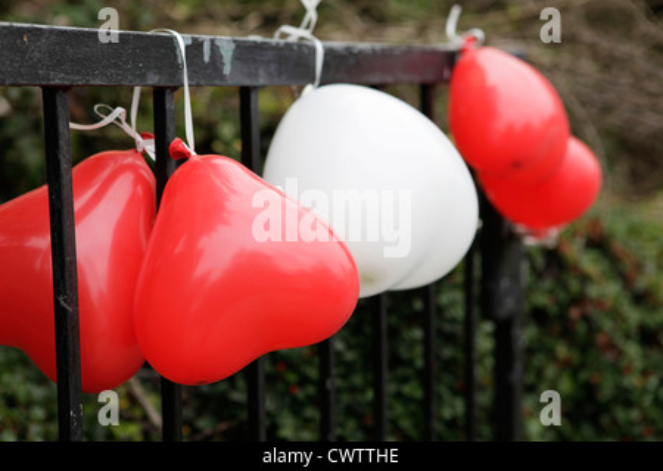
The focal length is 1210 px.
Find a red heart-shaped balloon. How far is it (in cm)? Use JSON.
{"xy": [234, 273], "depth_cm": 116.8}
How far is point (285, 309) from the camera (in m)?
1.19
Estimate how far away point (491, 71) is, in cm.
166.0
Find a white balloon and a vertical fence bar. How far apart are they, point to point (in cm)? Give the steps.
White balloon: pixel (377, 183), depth ≈ 133.0 cm
Vertical fence bar: pixel (429, 311), depth ≈ 182.0 cm
Offset in the image plane ≈ 19.6 cm
Depth offset = 182.0 − 133.0 = 49.0 cm
Distance = √(offset in the image plane² + depth offset²) = √(19.6² + 49.0²) = 52.8 cm
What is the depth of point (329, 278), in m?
1.19
